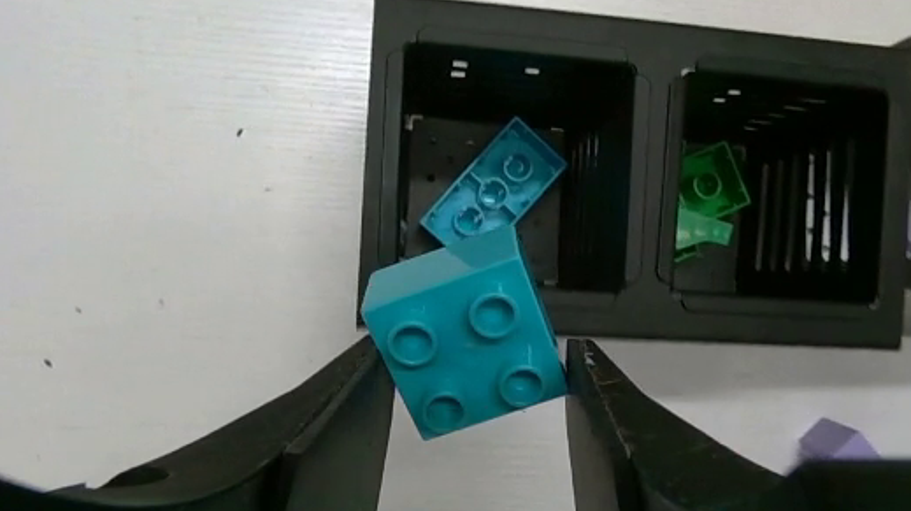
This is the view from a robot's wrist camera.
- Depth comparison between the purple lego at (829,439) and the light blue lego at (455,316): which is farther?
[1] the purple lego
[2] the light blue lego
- [1]
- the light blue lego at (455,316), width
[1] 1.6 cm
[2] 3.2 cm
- [2]
